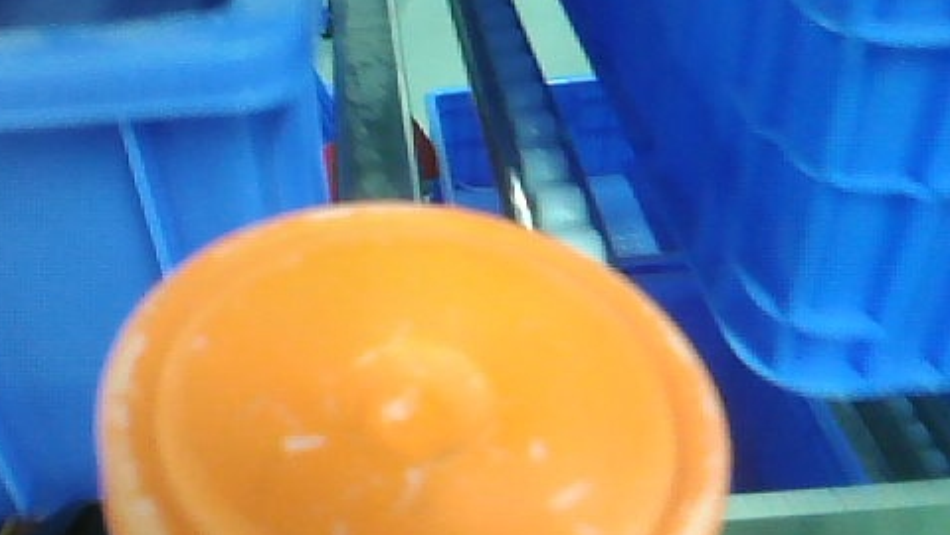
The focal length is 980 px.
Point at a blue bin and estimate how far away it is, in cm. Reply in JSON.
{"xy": [0, 131], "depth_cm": 22.3}
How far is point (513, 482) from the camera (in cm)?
7.3
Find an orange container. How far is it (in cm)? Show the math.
Pixel: (414, 454)
Endpoints: (105, 502), (723, 502)
Span in pixels = 723 − 105 = 618 px
Actual span ≈ 4.7 cm
Distance from the camera = focal length × actual span / span in pixels = 980 × 4.7 / 618 = 7.5 cm
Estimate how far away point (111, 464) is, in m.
0.076
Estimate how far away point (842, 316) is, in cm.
32.4
